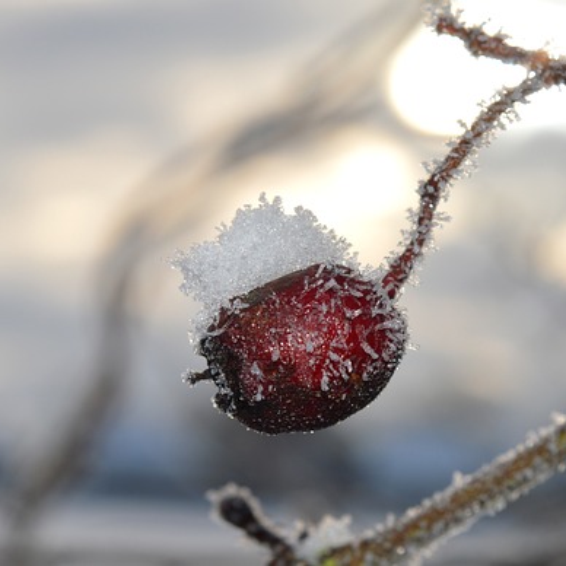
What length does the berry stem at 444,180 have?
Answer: 0.6 inches
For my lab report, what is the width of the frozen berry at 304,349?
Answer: 0.4 inches
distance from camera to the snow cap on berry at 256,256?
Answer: 4.1 inches
